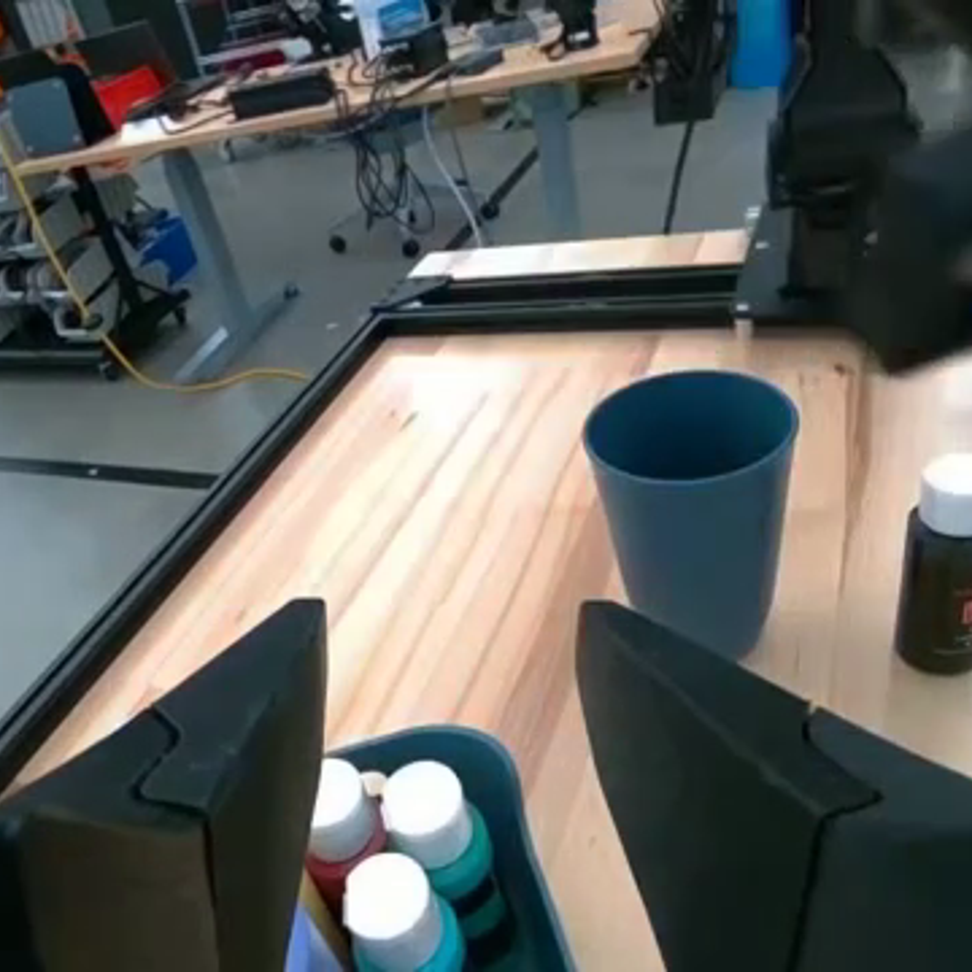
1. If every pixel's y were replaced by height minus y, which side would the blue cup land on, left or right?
Right
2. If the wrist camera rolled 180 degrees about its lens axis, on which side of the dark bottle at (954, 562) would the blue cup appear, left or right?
Right
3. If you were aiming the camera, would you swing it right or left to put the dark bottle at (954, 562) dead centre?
Right
